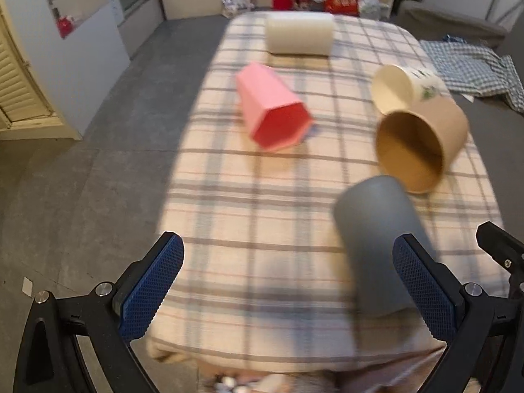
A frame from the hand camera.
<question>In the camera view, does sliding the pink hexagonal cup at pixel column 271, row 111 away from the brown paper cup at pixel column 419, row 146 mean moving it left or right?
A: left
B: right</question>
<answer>A</answer>
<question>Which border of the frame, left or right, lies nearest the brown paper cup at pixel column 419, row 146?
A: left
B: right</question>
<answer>B</answer>
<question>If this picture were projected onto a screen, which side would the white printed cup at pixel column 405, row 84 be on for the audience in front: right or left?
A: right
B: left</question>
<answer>A</answer>
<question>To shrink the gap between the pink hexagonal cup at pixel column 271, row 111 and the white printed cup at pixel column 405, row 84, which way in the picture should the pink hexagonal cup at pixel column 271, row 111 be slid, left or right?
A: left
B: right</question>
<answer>B</answer>
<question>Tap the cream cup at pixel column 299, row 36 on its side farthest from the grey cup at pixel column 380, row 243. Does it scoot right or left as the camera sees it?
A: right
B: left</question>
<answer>A</answer>
